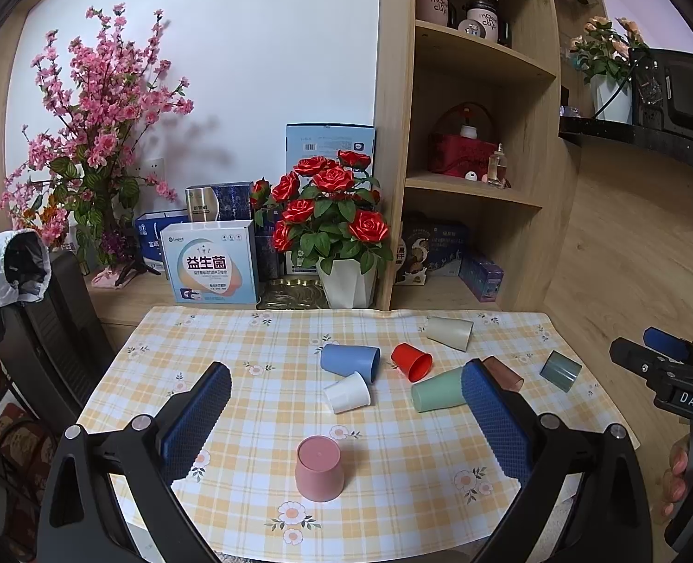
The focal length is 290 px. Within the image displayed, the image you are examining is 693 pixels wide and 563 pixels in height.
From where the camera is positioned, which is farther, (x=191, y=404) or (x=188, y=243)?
(x=188, y=243)

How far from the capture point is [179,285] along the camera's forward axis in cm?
74.2

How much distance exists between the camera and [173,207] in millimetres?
903

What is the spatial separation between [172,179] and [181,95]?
34.0cm

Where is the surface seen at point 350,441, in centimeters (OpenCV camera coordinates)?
(0.6, 25.9, 41.2)

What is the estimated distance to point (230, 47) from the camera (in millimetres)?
655

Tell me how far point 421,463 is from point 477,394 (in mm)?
375

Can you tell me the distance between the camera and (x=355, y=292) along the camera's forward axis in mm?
708

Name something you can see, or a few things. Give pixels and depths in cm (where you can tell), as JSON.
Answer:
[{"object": "rose pot", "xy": [346, 232], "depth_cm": 58.0}, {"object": "black chair", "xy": [54, 334]}, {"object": "yellow checked cloth", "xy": [263, 390], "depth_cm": 49.5}, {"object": "pink cup", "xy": [319, 469], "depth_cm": 27.7}]

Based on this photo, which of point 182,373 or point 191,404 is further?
point 182,373

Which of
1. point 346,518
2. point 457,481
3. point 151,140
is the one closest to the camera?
point 346,518

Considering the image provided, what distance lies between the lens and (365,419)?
45.3 centimetres

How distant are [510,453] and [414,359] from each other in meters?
0.462

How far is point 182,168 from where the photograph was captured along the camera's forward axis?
0.845 meters

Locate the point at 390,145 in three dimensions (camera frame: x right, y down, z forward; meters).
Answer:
(0.103, -0.320, 0.614)

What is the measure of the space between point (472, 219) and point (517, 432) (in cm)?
104.1

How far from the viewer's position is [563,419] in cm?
41.2

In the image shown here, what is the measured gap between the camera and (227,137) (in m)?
0.815
